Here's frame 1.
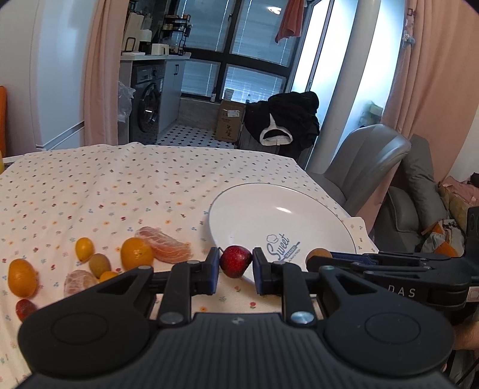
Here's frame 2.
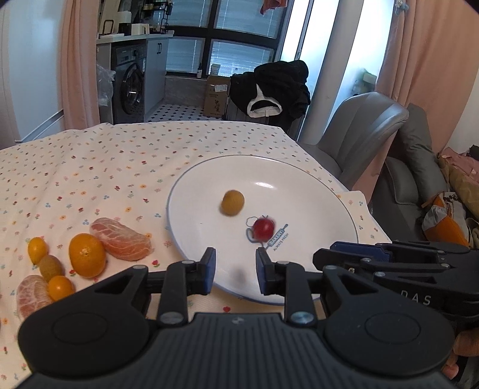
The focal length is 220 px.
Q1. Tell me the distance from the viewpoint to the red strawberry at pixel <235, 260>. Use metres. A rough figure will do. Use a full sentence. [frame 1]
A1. The range from the camera to the red strawberry at pixel <235, 260> is 0.13 m.

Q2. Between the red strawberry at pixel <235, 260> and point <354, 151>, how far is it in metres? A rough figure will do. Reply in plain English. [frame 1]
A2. Straight-line distance, point <354, 151> to the red strawberry at pixel <235, 260>: 1.20 m.

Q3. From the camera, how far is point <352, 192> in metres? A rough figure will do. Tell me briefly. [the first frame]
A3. Point <352, 192> has a depth from the camera of 1.02 m.

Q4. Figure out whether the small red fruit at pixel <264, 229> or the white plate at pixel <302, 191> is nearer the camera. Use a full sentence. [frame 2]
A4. Comparing how far the white plate at pixel <302, 191> and the small red fruit at pixel <264, 229> are from the camera, the nearer is the small red fruit.

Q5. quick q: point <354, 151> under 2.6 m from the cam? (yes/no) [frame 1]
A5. Yes.

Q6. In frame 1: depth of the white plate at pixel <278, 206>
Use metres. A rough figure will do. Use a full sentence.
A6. The white plate at pixel <278, 206> appears at a camera distance of 0.35 m.

